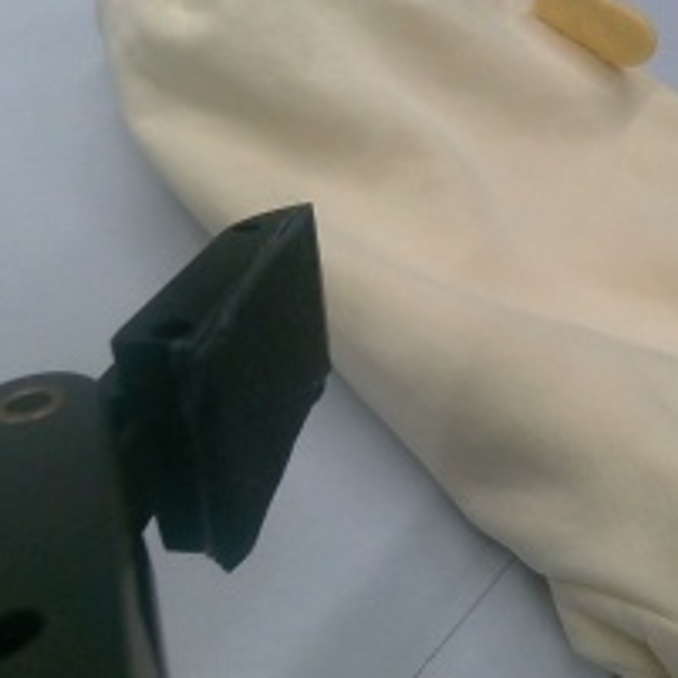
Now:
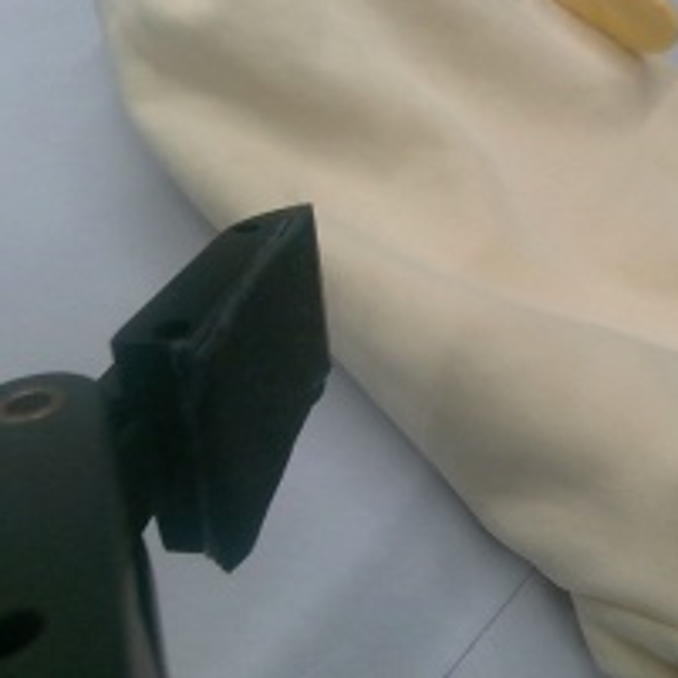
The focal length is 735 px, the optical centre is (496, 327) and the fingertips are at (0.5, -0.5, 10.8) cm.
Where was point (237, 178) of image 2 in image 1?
[233, 188]
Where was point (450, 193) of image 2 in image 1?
[437, 201]
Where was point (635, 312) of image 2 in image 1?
[612, 312]
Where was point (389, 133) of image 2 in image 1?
[377, 144]
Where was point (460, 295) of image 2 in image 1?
[443, 296]
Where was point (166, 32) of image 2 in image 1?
[165, 50]
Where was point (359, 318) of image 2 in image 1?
[347, 319]
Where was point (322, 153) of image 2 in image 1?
[313, 164]
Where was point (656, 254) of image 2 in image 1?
[636, 258]
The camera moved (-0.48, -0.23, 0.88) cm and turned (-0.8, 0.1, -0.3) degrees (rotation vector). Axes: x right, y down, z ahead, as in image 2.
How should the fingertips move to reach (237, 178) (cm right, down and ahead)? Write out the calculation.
In image 1: (233, 188)
Lens distortion: small
With the camera's turn undone = (233, 188) rotated by (0.8, -0.1, 0.3) degrees = (232, 176)
Shift in x = 232 - 237 = -5 px, too small to triangulate
Depth ~ 17.7 cm
Right of the camera = (x - centre x) * depth / focal length = (237 - 496) * 17.7 / 735 = -6.2 cm
Down from the camera = (y - centre y) * depth / focal length = (178 - 327) * 17.7 / 735 = -3.6 cm
From the fingertips = (right, down, depth) - fingertips = (-6.2, -3.6, 17.7) - (0.5, -0.5, 10.8) = (-6.7, -3.1, 6.9) cm
Between the fingers? no
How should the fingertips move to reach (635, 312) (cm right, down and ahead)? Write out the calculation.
In image 1: (612, 312)
Lens distortion: small
With the camera's turn undone = (612, 312) rotated by (0.8, -0.1, 0.3) degrees = (611, 302)
Shift in x = 611 - 635 = -24 px
Pixels from centre = 611 - 496 = 115 px
Depth = (focal length * move right - pixels from centre * move ahead) / shift = (735 * (-0.48) - 115 * 0.88) / (-24) = (-352.8 - 101.2) / (-24) = -454 / (-24) = 18.9 cm
Right of the camera = (x - centre x) * depth / focal length = (635 - 496) * 18.9 / 735 = 3.6 cm
Down from the camera = (y - centre y) * depth / focal length = (312 - 327) * 18.9 / 735 = -0.4 cm
From the fingertips = (right, down, depth) - fingertips = (3.6, -0.4, 18.9) - (0.5, -0.5, 10.8) = (3.1, 0.1, 8.1) cm
Between the fingers? no
